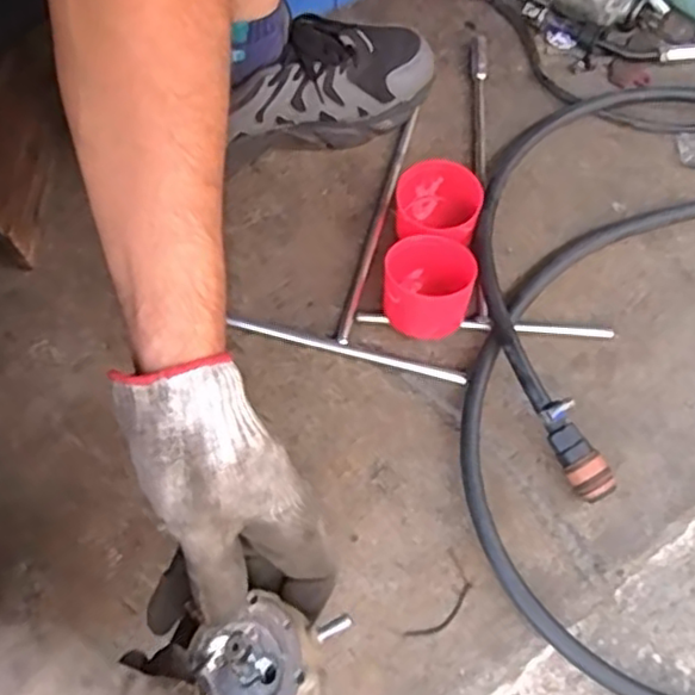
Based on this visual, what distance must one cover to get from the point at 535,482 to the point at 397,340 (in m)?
0.15

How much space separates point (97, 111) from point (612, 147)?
48.5 centimetres

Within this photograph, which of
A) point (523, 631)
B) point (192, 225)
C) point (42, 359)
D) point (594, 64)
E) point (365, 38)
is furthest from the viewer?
point (594, 64)

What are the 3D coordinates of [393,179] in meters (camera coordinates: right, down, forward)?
(0.041, -0.148, 0.634)

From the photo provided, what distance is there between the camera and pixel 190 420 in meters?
0.34

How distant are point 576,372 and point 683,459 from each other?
0.10 metres

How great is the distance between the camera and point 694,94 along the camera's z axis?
0.68m

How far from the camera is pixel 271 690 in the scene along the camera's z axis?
33.4 centimetres

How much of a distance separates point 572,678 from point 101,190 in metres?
0.41

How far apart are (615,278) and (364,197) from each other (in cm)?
22.1

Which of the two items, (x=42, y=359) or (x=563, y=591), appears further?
(x=42, y=359)

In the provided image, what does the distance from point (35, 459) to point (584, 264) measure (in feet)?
1.48

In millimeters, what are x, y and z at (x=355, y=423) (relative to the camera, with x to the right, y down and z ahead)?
(6, 56, 540)

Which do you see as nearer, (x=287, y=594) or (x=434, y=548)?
(x=287, y=594)

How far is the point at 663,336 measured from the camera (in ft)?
1.89

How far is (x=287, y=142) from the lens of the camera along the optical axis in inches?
25.82

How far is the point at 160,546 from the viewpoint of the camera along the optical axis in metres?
0.50

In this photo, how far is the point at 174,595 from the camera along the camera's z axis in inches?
14.93

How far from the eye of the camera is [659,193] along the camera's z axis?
636mm

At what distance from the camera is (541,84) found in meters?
0.69

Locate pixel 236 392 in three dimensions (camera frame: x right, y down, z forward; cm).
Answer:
(-5.4, 2.2, 35.8)

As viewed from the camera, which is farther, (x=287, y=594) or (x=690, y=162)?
(x=690, y=162)

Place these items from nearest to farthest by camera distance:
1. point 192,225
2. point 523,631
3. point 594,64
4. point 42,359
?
point 192,225, point 523,631, point 42,359, point 594,64
